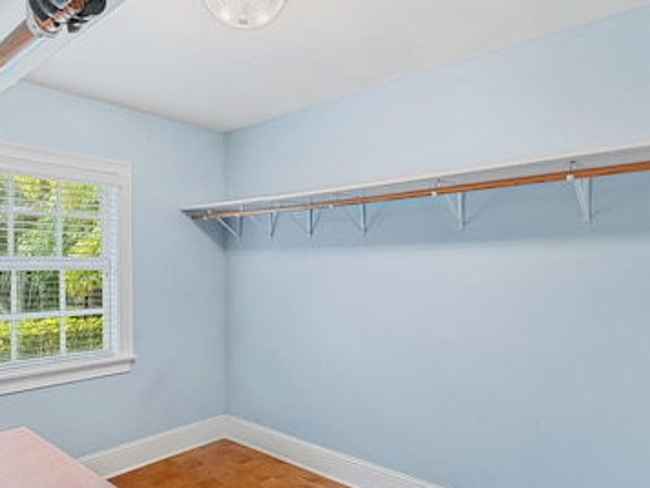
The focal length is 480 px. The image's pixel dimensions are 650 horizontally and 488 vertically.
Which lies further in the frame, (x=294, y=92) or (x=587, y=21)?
(x=294, y=92)

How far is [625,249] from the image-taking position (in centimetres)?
212

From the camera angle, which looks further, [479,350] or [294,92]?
[294,92]

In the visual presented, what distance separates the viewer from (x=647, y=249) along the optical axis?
2.07 m

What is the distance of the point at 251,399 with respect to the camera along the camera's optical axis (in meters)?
3.64

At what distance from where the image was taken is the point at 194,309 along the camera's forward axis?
361cm

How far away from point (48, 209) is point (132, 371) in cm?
119

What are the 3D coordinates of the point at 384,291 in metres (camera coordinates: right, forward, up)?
(0.35, 2.89, -0.29)

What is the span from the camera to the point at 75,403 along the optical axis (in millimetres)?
2947

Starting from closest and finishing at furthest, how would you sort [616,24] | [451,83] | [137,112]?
[616,24], [451,83], [137,112]

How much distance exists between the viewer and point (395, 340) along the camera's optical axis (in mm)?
2834

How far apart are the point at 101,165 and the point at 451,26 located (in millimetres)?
2264

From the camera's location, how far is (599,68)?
2220 mm

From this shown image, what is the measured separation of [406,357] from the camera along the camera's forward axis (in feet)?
9.13

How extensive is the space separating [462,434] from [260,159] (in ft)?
7.57

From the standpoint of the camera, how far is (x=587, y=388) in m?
2.20

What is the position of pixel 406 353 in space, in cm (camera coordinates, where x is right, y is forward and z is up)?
(46, 278, -64)

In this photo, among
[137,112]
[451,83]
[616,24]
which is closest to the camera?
[616,24]

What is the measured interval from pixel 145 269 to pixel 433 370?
6.68ft

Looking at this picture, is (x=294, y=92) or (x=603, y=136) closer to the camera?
(x=603, y=136)

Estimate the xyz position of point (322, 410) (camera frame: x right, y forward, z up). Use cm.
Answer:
(-2, 318, -111)

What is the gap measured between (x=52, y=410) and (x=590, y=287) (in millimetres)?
3029

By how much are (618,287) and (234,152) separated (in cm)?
277
